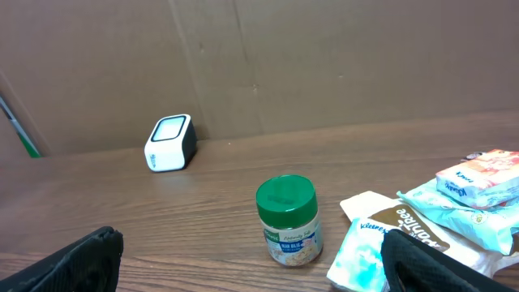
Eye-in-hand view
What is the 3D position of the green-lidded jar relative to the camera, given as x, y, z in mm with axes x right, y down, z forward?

31, 54, 281

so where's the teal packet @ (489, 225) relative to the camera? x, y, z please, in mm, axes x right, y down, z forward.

192, 67, 216

